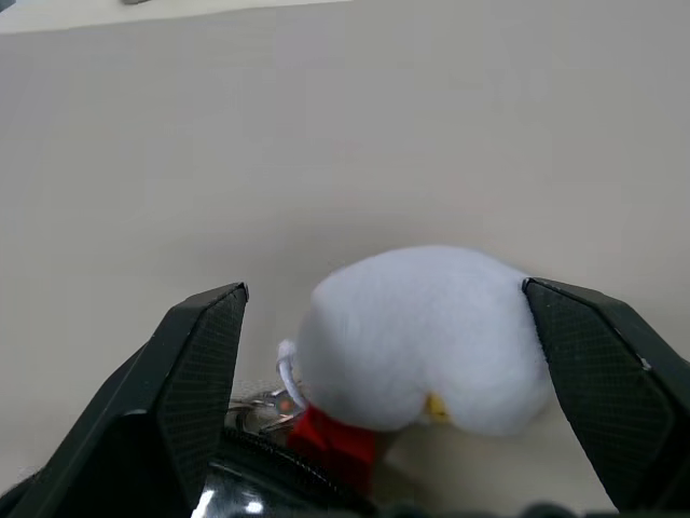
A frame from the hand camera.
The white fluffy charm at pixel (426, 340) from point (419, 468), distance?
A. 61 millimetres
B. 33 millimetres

B.

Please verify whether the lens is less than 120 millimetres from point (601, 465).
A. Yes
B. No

A.

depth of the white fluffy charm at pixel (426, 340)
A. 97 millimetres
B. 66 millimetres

A.

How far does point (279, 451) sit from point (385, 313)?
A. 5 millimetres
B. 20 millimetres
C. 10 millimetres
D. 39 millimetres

D.

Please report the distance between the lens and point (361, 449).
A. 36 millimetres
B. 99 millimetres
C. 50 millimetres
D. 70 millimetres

B.

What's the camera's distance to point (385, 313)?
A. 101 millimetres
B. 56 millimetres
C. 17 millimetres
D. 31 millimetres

A.

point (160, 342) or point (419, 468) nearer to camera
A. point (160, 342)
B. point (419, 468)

A.

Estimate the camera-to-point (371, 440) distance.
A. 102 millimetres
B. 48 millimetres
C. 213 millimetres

A.

